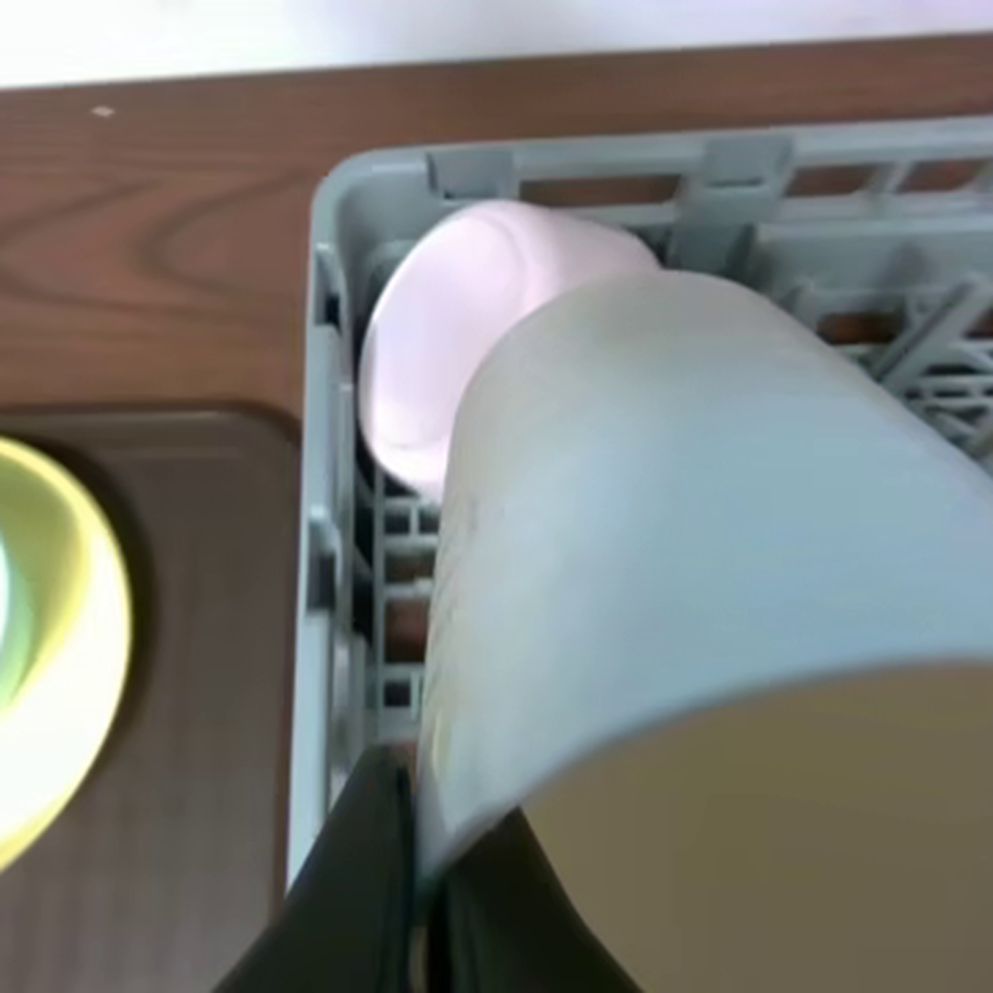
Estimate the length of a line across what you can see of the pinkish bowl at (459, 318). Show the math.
Real span ≈ 10.1 cm
Opposite edges: (365, 440), (574, 217)
Span in the image = √((574 - 365)² + (440 - 217)²) = 306 px
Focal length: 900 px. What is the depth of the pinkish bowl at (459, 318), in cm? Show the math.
Depth = focal length × real span / span in the image = 900 × 10.1 / 306 = 29.7 cm
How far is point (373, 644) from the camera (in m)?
0.34
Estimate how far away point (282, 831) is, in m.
0.33
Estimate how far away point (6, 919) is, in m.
0.33
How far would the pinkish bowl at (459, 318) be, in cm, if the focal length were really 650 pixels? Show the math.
Depth = focal length × real span / span in the image = 650 × 10.1 / 306 = 21.5 cm
